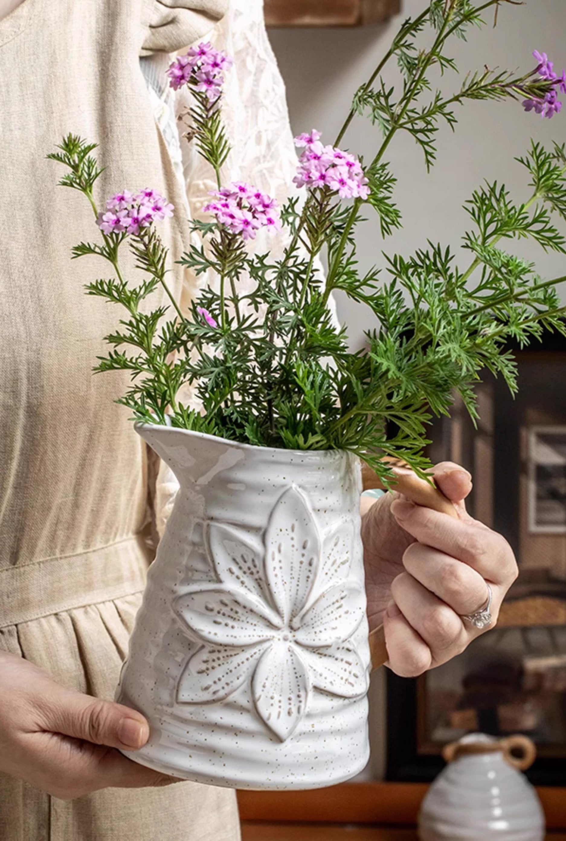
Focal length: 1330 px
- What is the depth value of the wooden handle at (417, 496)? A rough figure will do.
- 29 in
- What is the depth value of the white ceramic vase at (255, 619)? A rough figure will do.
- 25 in
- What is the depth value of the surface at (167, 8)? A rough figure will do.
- 35 in
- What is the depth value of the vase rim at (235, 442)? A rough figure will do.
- 25 in
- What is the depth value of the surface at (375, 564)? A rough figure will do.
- 33 in
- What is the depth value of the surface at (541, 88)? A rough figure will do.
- 26 in
